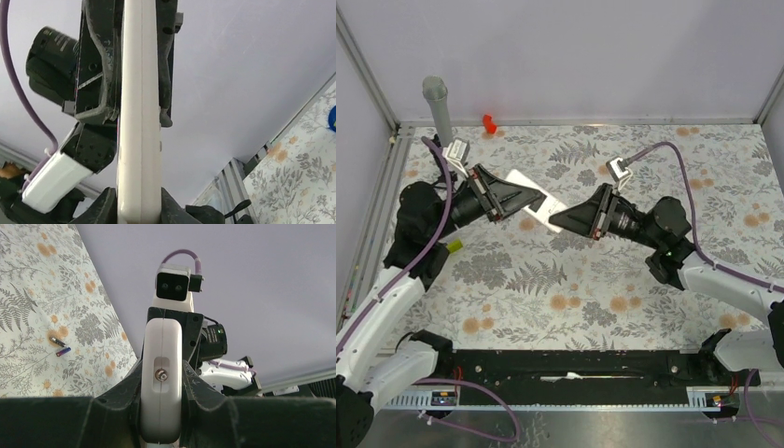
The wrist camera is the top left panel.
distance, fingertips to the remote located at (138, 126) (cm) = 4
